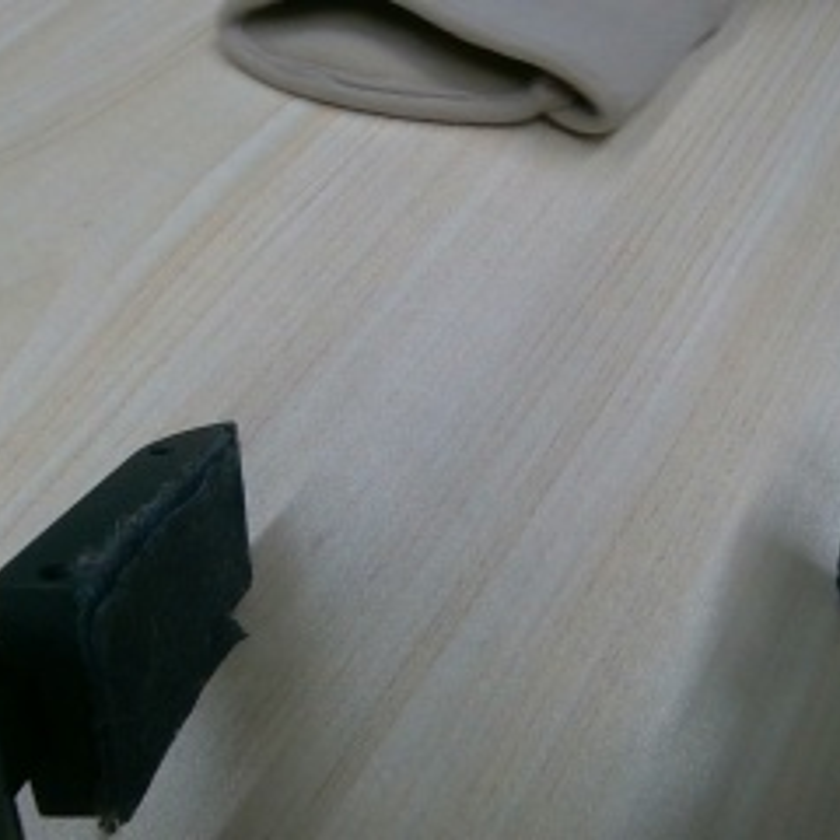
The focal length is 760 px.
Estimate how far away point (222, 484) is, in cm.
8.2
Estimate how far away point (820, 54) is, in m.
0.155
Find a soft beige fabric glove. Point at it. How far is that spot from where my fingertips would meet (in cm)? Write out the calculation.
Where the fingertips would meet: pixel (544, 470), depth ≈ 11.4 cm
Soft beige fabric glove: pixel (421, 61), depth ≈ 15.3 cm
Forward = object depth − fingertip depth = 15.3 − 11.4 = 3.9 cm
Right of the fingertips ≈ -2.1 cm
Down from the fingertips ≈ -8.0 cm
Straight-line distance = √(forward² + right² + down²) = √(3.9² + (-2.1)² + (-8.0)²) = 9.1 cm
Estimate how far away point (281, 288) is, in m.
0.126
